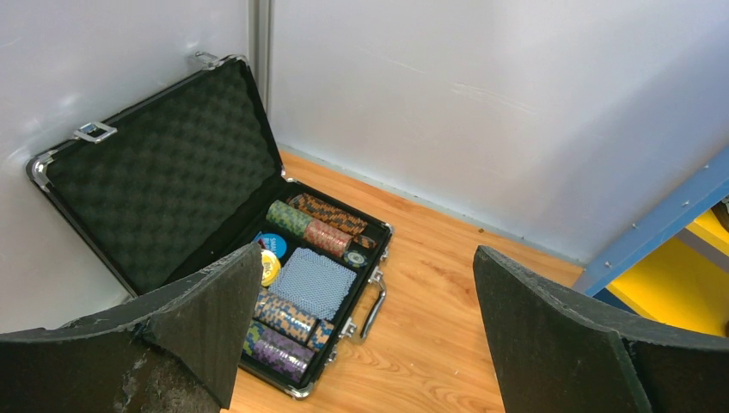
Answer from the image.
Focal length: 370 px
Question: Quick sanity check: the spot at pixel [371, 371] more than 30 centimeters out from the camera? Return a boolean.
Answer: true

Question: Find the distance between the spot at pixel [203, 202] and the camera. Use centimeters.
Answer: about 50.9 centimeters

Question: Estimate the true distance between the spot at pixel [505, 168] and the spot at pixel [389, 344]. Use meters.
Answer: about 0.359 meters

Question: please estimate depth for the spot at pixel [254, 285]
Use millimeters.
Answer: about 139 millimeters

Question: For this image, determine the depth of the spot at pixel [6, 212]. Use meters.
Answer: about 0.330 meters

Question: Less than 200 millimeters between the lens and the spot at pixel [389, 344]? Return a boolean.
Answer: false

